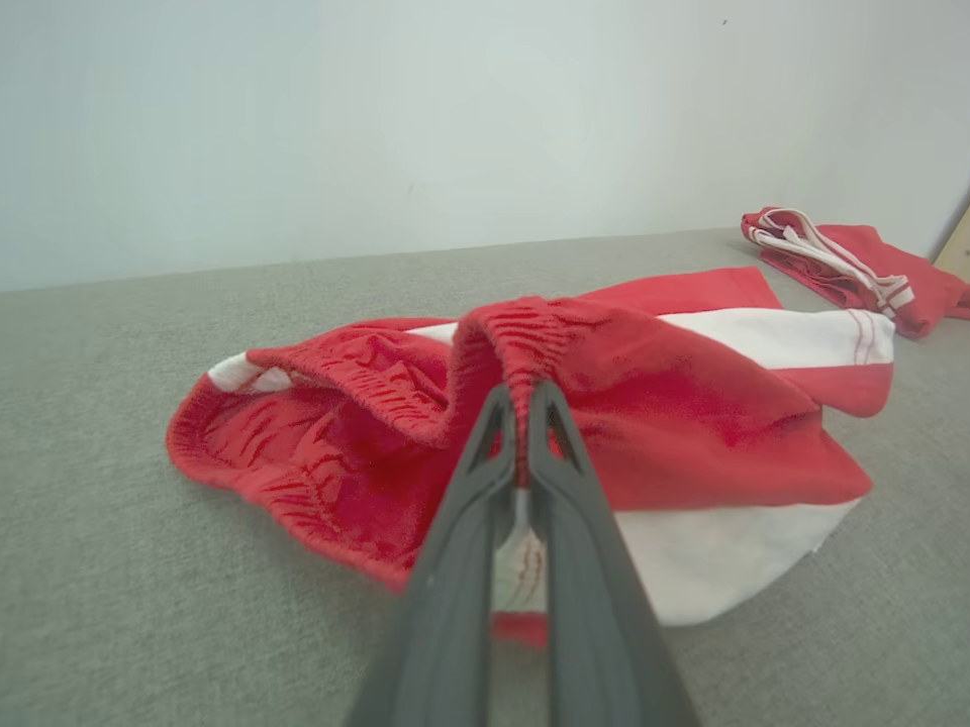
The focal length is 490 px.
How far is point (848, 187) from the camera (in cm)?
87.2
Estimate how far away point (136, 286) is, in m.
0.291
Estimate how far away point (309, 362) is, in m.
0.195
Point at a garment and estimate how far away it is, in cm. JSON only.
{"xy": [835, 255], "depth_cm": 42.4}
